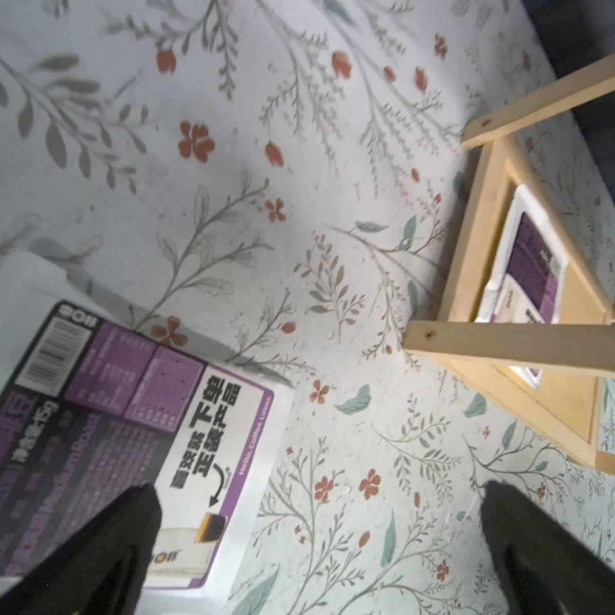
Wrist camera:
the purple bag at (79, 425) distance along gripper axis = 0.02 m
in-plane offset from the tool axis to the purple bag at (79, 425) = 0.08 m to the left, then 0.00 m up
